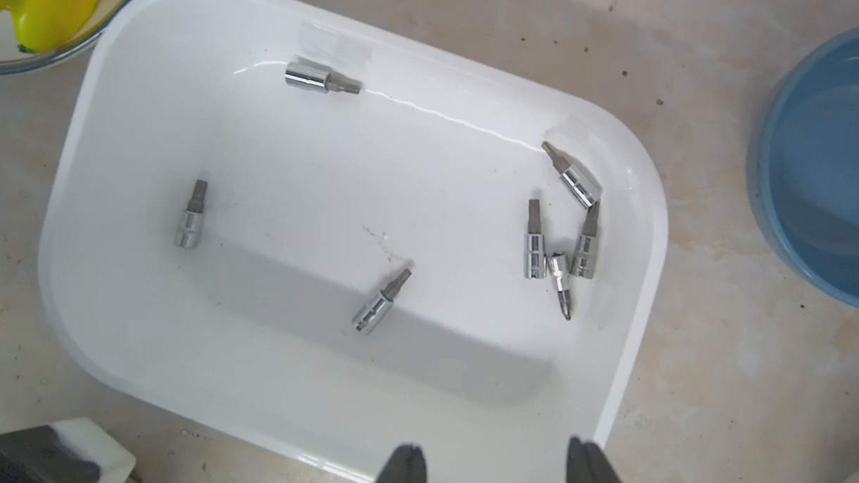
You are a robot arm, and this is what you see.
Horizontally, the blue bowl @ <765, 172> is offset from the gripper to the right.
The along-axis distance from the fingertips to the blue bowl @ <765, 172> works out to 5 inches.
